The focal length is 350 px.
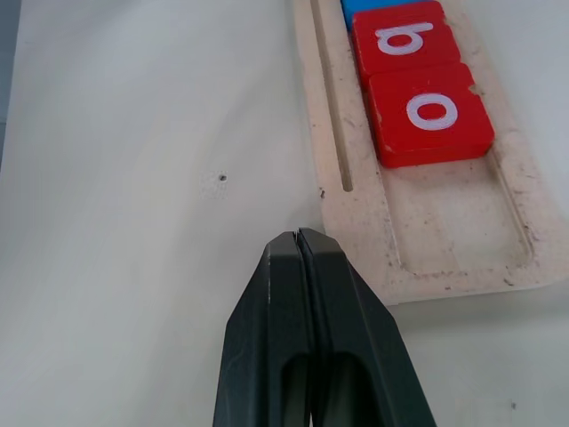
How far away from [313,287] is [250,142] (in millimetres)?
74

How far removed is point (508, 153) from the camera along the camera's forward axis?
0.102 metres

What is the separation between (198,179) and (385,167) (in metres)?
0.064

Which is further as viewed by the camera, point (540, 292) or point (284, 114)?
point (284, 114)

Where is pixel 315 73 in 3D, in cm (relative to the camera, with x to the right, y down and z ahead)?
(1.3, -5.0, 12.5)

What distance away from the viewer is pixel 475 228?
99 mm

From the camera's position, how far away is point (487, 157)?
10.5 cm

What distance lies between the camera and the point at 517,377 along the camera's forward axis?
8.5cm

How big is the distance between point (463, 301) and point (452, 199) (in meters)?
0.029

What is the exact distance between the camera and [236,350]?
2.36 inches

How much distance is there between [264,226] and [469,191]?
0.063 metres

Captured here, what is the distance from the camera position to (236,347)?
60 millimetres

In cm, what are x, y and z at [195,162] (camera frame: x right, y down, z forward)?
(-3.1, -1.9, 12.9)

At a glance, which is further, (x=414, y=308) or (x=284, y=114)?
(x=284, y=114)

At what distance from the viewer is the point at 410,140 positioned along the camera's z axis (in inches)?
3.99

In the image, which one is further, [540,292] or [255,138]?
[255,138]

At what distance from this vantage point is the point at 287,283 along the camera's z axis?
0.068m

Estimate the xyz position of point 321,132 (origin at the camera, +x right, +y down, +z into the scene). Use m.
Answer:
(0.014, -0.026, 0.114)

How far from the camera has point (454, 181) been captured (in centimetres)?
10.5

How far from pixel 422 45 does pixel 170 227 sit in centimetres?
10.3
